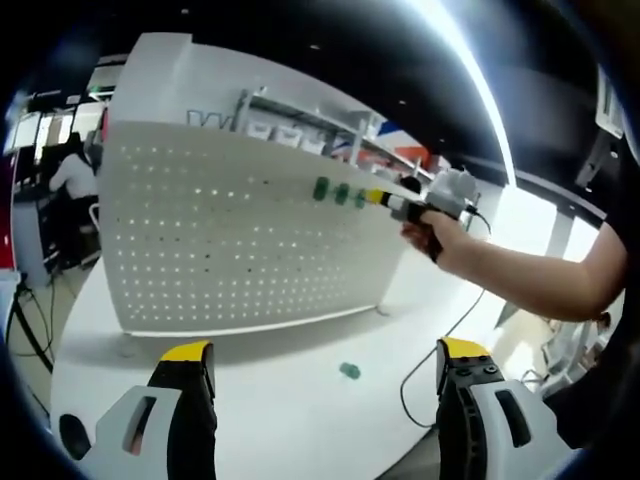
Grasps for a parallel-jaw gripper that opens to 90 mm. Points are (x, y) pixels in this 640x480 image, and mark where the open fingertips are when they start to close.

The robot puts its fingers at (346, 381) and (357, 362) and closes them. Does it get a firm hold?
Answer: Yes

